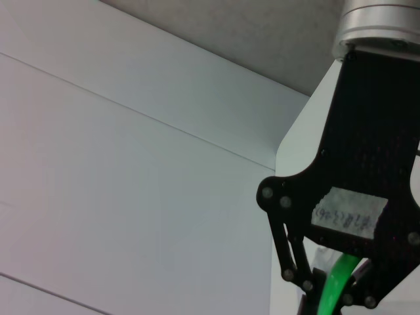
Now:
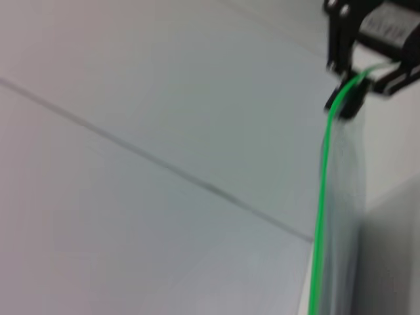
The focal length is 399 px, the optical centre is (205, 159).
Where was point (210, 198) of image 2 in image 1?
out of view
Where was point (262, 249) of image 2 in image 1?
out of view
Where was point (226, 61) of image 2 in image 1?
[146, 179]
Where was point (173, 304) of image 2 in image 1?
out of view
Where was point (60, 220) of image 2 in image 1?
out of view
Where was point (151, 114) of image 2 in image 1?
[65, 251]
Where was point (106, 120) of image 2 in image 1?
[10, 268]
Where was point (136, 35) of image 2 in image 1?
[45, 166]
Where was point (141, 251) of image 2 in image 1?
out of view
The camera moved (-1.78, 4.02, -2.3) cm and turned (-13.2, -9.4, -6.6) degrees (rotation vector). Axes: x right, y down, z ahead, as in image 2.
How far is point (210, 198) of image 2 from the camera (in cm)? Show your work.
Match in image 1: out of view, so can't triangulate
Estimated depth ≈ 52.3 cm
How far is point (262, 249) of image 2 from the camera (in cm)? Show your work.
Match in image 1: out of view, so can't triangulate
Estimated depth ≈ 52.2 cm
